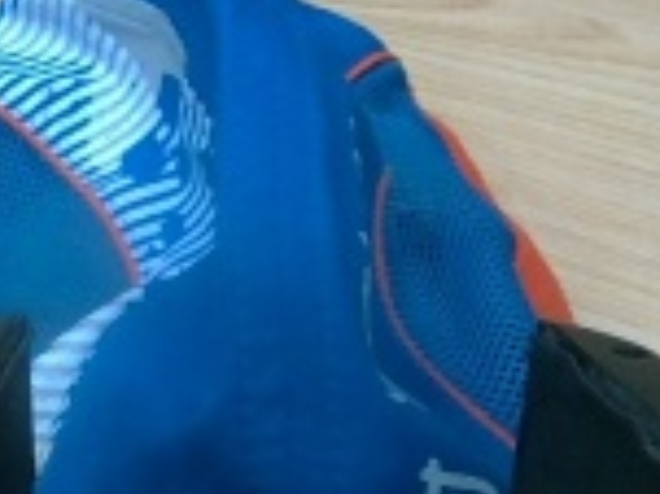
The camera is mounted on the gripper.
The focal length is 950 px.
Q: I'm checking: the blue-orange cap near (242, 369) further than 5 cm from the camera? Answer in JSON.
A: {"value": true}
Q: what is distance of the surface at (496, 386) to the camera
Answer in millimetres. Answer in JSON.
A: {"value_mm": 159}
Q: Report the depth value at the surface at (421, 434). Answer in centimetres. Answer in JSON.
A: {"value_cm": 12.2}
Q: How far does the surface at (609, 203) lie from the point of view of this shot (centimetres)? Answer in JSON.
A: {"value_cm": 25.7}
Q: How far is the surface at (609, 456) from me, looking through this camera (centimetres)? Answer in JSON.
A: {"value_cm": 8.6}
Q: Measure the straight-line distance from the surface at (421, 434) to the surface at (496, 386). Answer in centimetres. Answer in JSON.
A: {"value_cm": 4.0}
